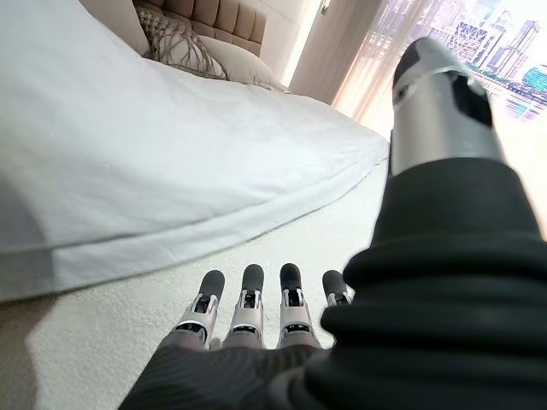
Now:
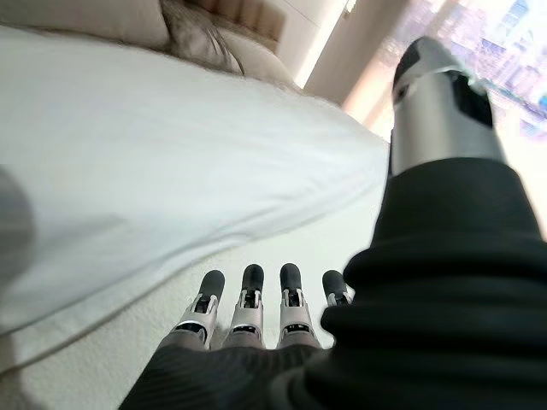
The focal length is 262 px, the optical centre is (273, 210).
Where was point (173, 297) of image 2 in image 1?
[166, 297]
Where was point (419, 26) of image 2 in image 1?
[397, 16]
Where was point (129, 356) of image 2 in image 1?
[127, 357]
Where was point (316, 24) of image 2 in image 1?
[296, 22]
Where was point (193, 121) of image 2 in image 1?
[176, 126]
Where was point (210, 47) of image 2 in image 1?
[192, 53]
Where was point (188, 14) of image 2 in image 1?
[166, 22]
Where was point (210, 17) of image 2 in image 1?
[189, 23]
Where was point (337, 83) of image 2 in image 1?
[322, 79]
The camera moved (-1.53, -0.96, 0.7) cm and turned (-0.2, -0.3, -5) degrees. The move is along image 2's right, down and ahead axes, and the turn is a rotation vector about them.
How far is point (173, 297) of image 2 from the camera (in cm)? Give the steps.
In image 1: (166, 297)
Lens distortion: small
Corrected for the turn = (166, 297) rotated by (0.2, 0.3, 5) degrees = (161, 286)
Parallax in x = 161 - 173 = -12 px
Pixels from centre = 161 - 273 = -112 px
Depth = (focal length × move right - pixels from centre × move ahead) / parallax = (262 × (-1.53) - (-112) × 0.7) / (-12) = (-400.86 - (-78.4)) / (-12) = -322.46 / (-12) = 26.9 cm
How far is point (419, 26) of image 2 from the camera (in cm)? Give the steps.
In image 1: (397, 16)
Lens distortion: small
Corrected for the turn = (397, 16) rotated by (0.2, 0.3, 5) degrees = (416, 26)
Parallax in x = 416 - 419 = -3 px, too small to triangulate
Depth by eye ≈ 201.3 cm
